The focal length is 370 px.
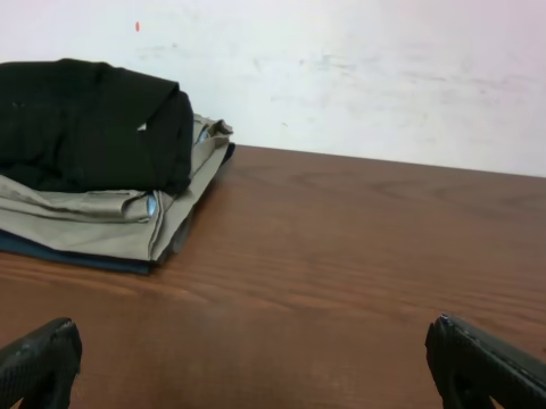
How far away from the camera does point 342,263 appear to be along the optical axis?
38.6 cm

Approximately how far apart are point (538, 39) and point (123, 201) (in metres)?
0.582

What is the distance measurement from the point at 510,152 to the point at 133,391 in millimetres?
638

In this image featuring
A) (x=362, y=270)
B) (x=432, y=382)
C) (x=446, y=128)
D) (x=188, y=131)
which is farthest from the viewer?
(x=446, y=128)

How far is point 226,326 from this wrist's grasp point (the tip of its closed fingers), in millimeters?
217

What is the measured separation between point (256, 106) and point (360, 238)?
27.0 centimetres

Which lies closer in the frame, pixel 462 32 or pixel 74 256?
pixel 74 256

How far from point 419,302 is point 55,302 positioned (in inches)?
12.68

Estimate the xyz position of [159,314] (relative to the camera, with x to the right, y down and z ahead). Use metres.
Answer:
(-0.094, 0.091, 0.303)

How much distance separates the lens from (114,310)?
0.300m

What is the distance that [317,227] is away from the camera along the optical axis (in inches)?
17.04

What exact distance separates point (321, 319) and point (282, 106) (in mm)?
357

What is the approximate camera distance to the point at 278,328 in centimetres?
30.4

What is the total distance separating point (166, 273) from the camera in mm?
344

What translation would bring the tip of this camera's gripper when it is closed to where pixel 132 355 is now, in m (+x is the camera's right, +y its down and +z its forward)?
(-0.098, 0.078, 0.172)

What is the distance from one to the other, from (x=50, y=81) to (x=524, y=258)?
564 mm

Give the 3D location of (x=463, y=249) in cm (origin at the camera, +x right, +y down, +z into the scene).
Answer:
(21.7, 5.1, 43.1)

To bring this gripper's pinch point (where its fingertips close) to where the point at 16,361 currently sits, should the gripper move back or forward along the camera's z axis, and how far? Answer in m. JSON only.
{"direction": "back", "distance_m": 0.028}

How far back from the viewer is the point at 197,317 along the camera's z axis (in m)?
0.304

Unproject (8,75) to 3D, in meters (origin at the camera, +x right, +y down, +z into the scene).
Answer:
(-0.284, -0.139, 0.380)

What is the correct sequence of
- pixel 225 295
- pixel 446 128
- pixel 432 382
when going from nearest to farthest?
pixel 432 382, pixel 225 295, pixel 446 128

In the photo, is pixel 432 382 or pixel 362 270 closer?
pixel 432 382

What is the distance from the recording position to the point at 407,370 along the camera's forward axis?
0.285 meters

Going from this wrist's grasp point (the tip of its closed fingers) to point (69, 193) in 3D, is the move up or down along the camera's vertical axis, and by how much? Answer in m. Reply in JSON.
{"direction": "up", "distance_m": 0.044}

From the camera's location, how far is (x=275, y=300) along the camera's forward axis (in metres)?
0.330

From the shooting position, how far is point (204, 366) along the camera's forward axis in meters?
0.267

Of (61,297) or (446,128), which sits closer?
(61,297)
